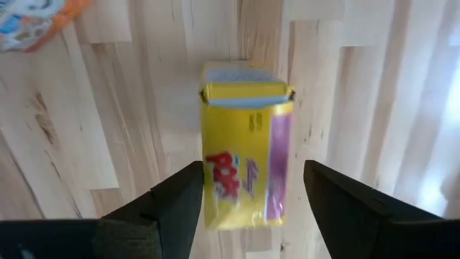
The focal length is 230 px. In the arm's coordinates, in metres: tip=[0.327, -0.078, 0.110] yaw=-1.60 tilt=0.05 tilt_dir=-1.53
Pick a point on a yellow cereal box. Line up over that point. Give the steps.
Yellow cereal box: pixel (244, 152)
Going straight down, the gripper lands at: (257, 169)
Error right in the picture ≈ -0.006 m
Error up in the picture ≈ 0.013 m
Picture right, in the arm's axes = (cos(yaw), sin(yaw)) = (cos(-1.60), sin(-1.60)) = (-0.029, -1.000)
Picture up, in the arm's axes = (-sin(yaw), cos(yaw)) = (1.000, -0.029)
Move = error right × picture right + error up × picture up = -0.006 × (-0.029, -1.000) + 0.013 × (1.000, -0.029) = (0.013, 0.006) m
New position = tip + move = (0.327, -0.078) + (0.013, 0.006) = (0.340, -0.072) m
Distance to move = √(0.013² + 0.006²) = 0.014 m
Lined up to begin with (within 0.02 m)? 0.014 < 0.02, so yes
